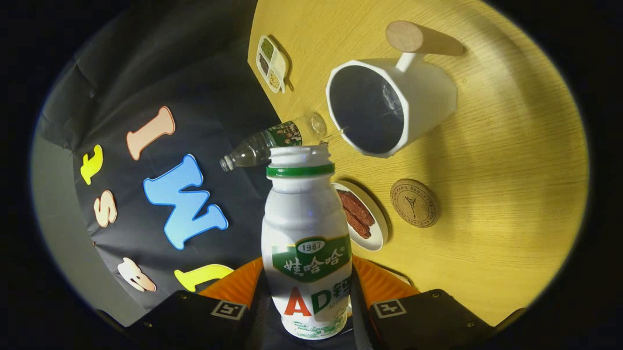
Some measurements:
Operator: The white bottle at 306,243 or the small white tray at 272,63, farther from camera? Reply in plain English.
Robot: Between the white bottle at 306,243 and the small white tray at 272,63, the one lying at greater depth is the small white tray.
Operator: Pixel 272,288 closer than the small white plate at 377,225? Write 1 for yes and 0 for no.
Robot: 1
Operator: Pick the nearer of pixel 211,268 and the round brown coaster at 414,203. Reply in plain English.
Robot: Of pixel 211,268 and the round brown coaster at 414,203, the shallower in depth is the round brown coaster at 414,203.
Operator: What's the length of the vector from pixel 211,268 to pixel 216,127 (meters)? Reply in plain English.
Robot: The distance from pixel 211,268 to pixel 216,127 is 0.619 m.
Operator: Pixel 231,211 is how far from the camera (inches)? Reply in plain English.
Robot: Seen from the camera, pixel 231,211 lies at a depth of 24.3 in.
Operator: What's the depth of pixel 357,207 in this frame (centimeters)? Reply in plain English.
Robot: The range from the camera to pixel 357,207 is 39.8 cm.
